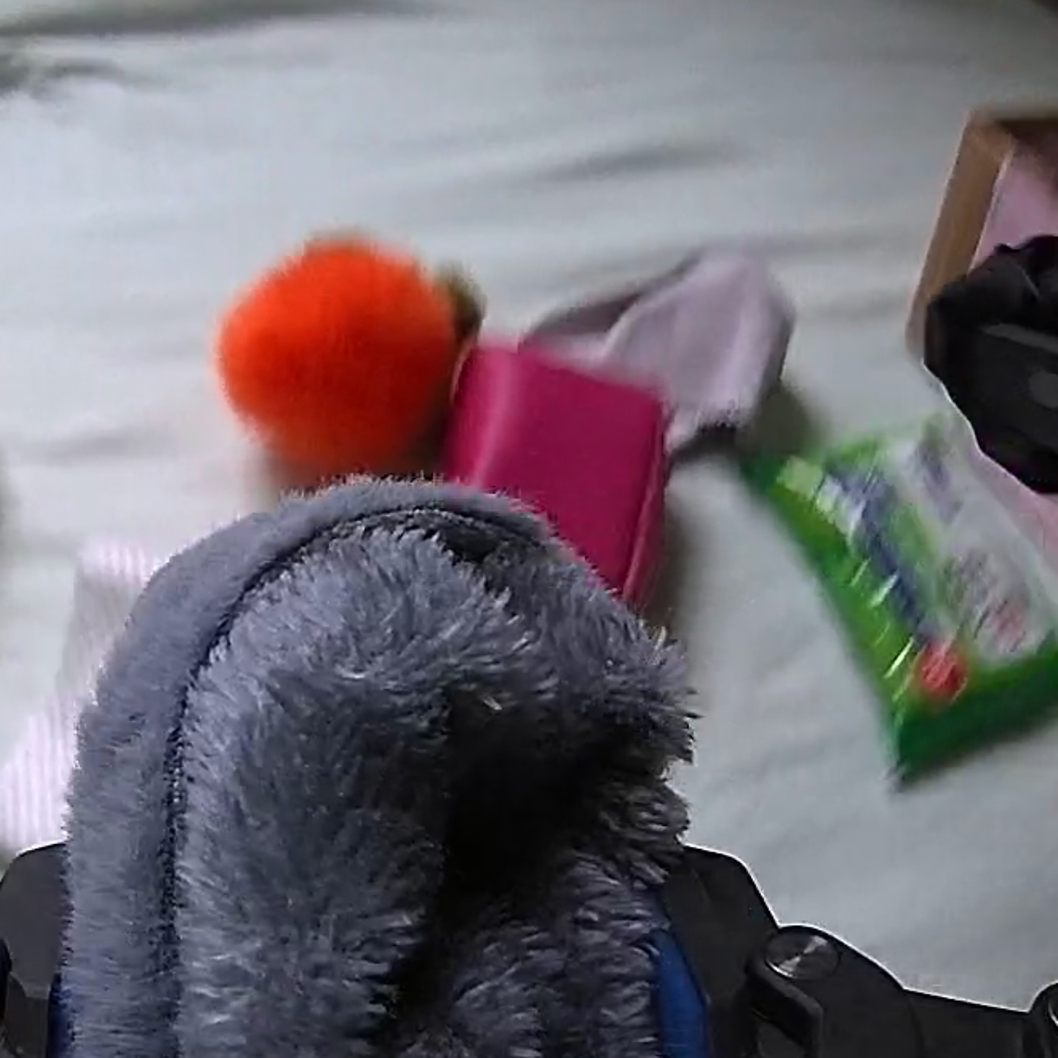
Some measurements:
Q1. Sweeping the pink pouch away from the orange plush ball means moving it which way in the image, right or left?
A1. right

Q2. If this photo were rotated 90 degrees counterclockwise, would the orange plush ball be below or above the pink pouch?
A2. below

